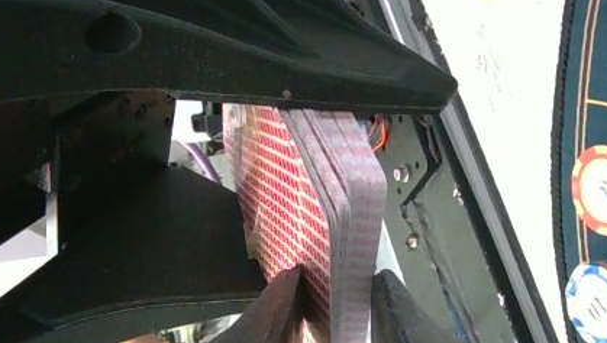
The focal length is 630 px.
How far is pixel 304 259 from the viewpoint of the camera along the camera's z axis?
5.48 inches

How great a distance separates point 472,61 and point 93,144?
27.8cm

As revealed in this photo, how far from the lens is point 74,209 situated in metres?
0.177

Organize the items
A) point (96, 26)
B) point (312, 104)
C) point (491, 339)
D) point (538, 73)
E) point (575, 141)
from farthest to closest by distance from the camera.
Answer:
1. point (491, 339)
2. point (538, 73)
3. point (575, 141)
4. point (312, 104)
5. point (96, 26)

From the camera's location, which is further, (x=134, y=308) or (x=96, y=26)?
(x=134, y=308)

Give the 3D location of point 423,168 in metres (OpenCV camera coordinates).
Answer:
(0.087, -0.002, 0.446)

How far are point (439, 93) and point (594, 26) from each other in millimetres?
178

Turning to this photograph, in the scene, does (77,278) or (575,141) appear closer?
(77,278)

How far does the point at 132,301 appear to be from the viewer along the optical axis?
0.544ft

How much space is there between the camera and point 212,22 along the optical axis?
5.50 inches

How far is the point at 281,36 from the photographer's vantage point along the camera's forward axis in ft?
0.459

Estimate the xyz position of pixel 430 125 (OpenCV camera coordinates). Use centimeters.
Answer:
(9.2, -3.3, 44.5)

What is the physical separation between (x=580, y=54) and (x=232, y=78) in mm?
224

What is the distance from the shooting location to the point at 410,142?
1.509 feet

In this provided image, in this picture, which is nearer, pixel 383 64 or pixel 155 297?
pixel 383 64

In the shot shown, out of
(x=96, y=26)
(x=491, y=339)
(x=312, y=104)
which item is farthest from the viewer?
(x=491, y=339)

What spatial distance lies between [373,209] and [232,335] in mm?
39

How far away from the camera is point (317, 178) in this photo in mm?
126

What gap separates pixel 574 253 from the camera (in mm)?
309

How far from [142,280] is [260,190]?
1.60 inches

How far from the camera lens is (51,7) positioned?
0.106 meters

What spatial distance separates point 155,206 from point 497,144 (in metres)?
0.241

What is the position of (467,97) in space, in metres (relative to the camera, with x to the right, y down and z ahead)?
(0.106, -0.047, 0.400)
